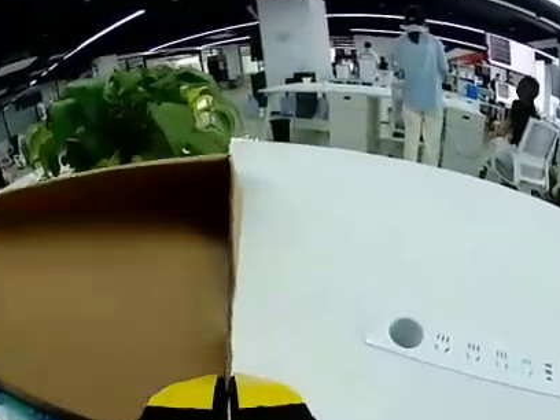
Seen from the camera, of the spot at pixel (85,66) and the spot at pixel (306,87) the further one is the spot at pixel (85,66).
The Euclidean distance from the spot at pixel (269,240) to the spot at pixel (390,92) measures two hundred seventy-seven centimetres.
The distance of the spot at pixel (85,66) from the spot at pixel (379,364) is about six hundred fifty-seven centimetres.
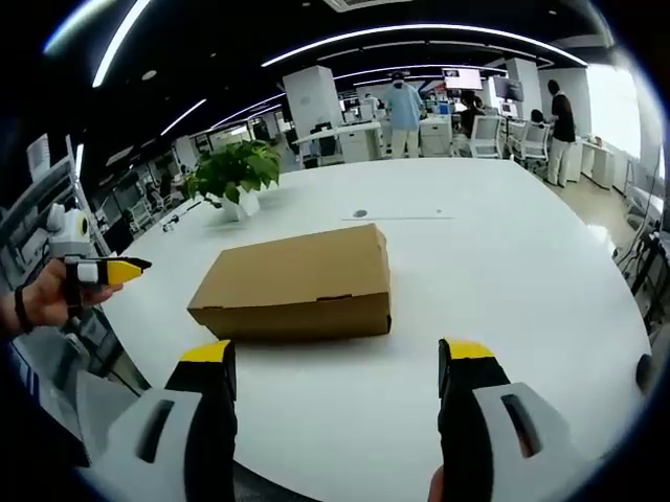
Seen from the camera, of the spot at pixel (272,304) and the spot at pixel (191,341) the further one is the spot at pixel (191,341).
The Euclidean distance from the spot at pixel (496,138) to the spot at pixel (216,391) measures two hundred seventy-two centimetres.
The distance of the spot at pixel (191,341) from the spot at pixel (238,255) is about twenty centimetres.
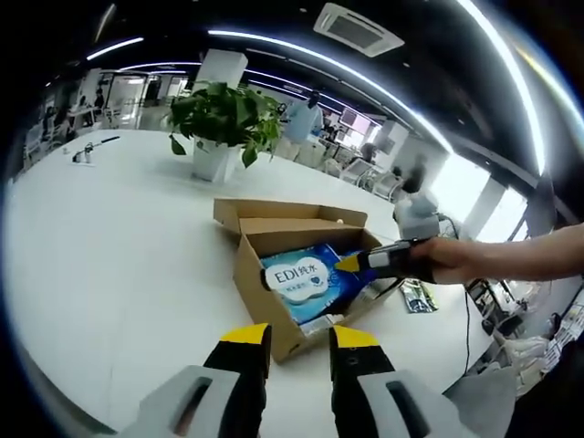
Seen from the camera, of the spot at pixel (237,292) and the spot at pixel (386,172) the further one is the spot at pixel (386,172).
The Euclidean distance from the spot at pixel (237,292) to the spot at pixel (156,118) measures four hundred seventy-three centimetres.
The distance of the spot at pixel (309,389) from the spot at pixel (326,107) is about six hundred five centimetres.
